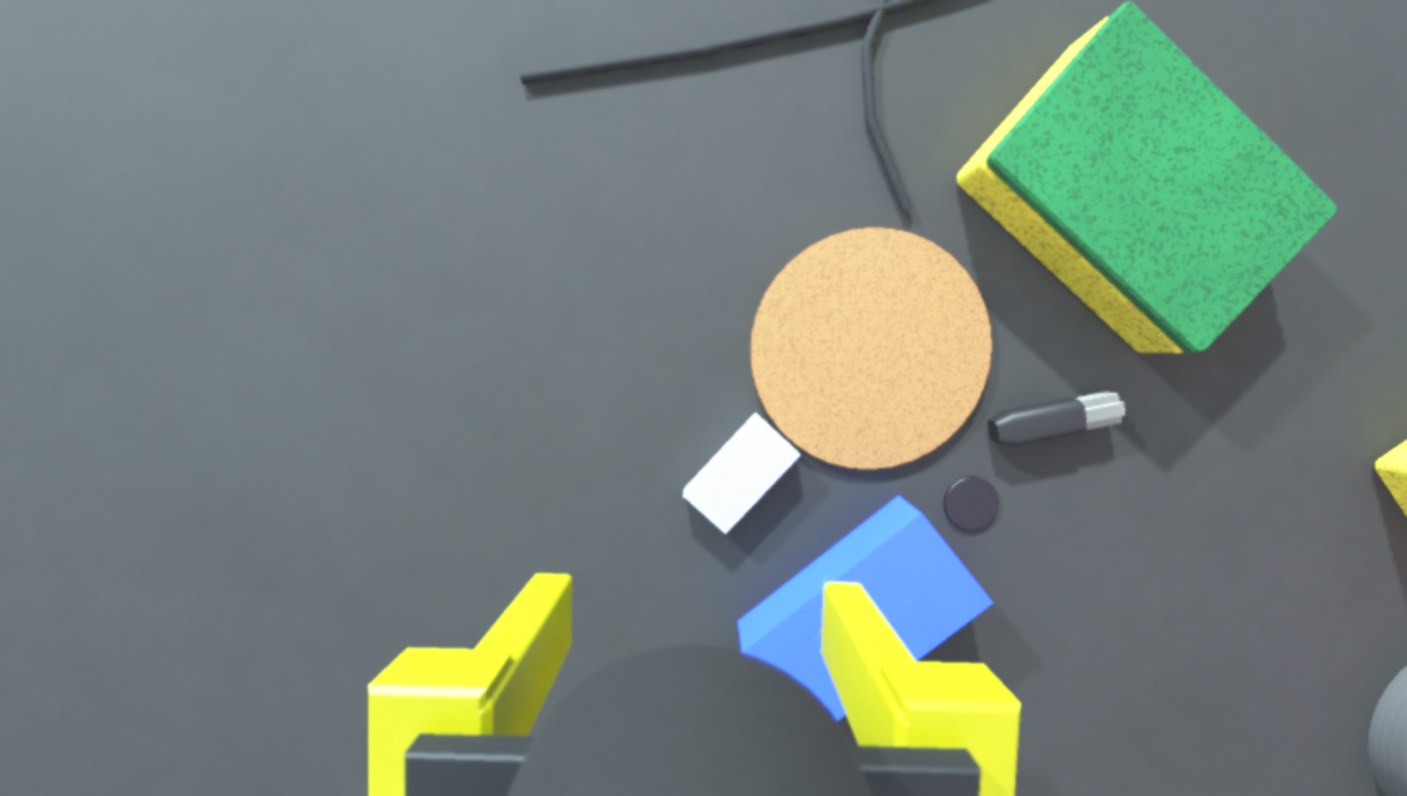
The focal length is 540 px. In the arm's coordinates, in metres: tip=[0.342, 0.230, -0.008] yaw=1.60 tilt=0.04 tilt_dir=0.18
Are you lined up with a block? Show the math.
Block: at (740, 473)
Going straight down, the gripper lands at: (698, 539)
Offset right in the image ≈ 0.016 m
Offset up in the image ≈ 0.031 m
Image right, in the arm's axes = (cos(yaw), sin(yaw)) = (cos(1.60), sin(1.60)) = (-0.029, 1.000)
Image up, in the arm's axes = (-sin(yaw), cos(yaw)) = (-1.000, -0.029)
Move = offset right × image right + offset up × image up = 0.016 × (-0.029, 1.000) + 0.031 × (-1.000, -0.029) = (-0.031, 0.015) m
New position = tip + move = (0.342, 0.230) + (-0.031, 0.015) = (0.311, 0.245) m
Distance to move = √((-0.031)² + 0.015²) = 0.034 m
Lined up (within 0.02 m)? 0.034 ≥ 0.02, so no
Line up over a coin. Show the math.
Coin: at (971, 503)
Going straight down, the gripper lands at: (698, 539)
Offset right in the image ≈ 0.112 m
Offset up in the image ≈ 0.019 m
Image right, in the arm's axes = (cos(yaw), sin(yaw)) = (cos(1.60), sin(1.60)) = (-0.029, 1.000)
Image up, in the arm's axes = (-sin(yaw), cos(yaw)) = (-1.000, -0.029)
Move = offset right × image right + offset up × image up = 0.112 × (-0.029, 1.000) + 0.019 × (-1.000, -0.029) = (-0.022, 0.111) m
New position = tip + move = (0.342, 0.230) + (-0.022, 0.111) = (0.320, 0.341) m
Distance to move = √((-0.022)² + 0.111²) = 0.113 m
Lined up before moving (within 0.02 m)? 0.113 ≥ 0.02, so no
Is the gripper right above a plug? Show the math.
Plug: at (1056, 418)
Going straight down, the gripper lands at: (698, 539)
Offset right in the image ≈ 0.137 m
Offset up in the image ≈ 0.055 m
Image right, in the arm's axes = (cos(yaw), sin(yaw)) = (cos(1.60), sin(1.60)) = (-0.029, 1.000)
Image up, in the arm's axes = (-sin(yaw), cos(yaw)) = (-1.000, -0.029)
Move = offset right × image right + offset up × image up = 0.137 × (-0.029, 1.000) + 0.055 × (-1.000, -0.029) = (-0.059, 0.135) m
New position = tip + move = (0.342, 0.230) + (-0.059, 0.135) = (0.283, 0.365) m
Distance to move = √((-0.059)² + 0.135²) = 0.147 m
Lined up (within 0.02 m)? 0.147 ≥ 0.02, so no
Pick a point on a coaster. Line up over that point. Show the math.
Coaster: at (870, 347)
Going straight down, the gripper lands at: (698, 539)
Offset right in the image ≈ 0.066 m
Offset up in the image ≈ 0.081 m
Image right, in the arm's axes = (cos(yaw), sin(yaw)) = (cos(1.60), sin(1.60)) = (-0.029, 1.000)
Image up, in the arm's axes = (-sin(yaw), cos(yaw)) = (-1.000, -0.029)
Move = offset right × image right + offset up × image up = 0.066 × (-0.029, 1.000) + 0.081 × (-1.000, -0.029) = (-0.083, 0.064) m
New position = tip + move = (0.342, 0.230) + (-0.083, 0.064) = (0.259, 0.294) m
Distance to move = √((-0.083)² + 0.064²) = 0.105 m
Lined up before moving (within 0.02 m)? 0.105 ≥ 0.02, so no
